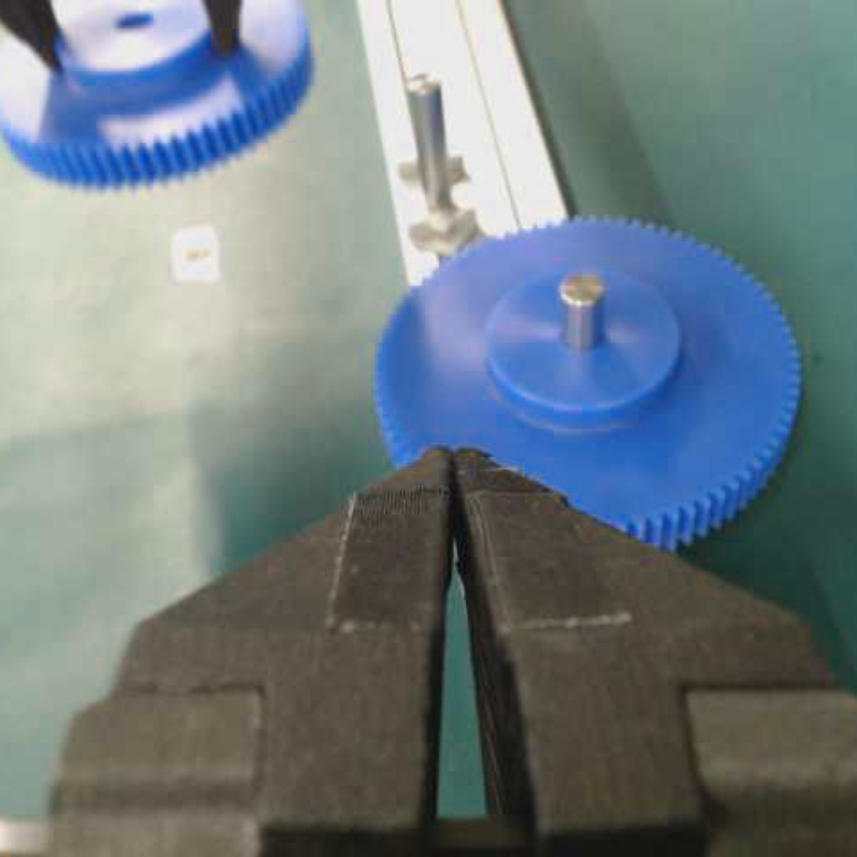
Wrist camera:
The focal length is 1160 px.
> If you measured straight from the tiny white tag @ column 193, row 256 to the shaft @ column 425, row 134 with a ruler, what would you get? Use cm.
11.9 cm.
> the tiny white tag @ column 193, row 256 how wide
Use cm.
2.0 cm.
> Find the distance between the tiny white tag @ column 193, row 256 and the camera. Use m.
0.455 m.
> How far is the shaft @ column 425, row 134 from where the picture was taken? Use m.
0.385 m.
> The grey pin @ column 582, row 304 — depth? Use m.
0.305 m.
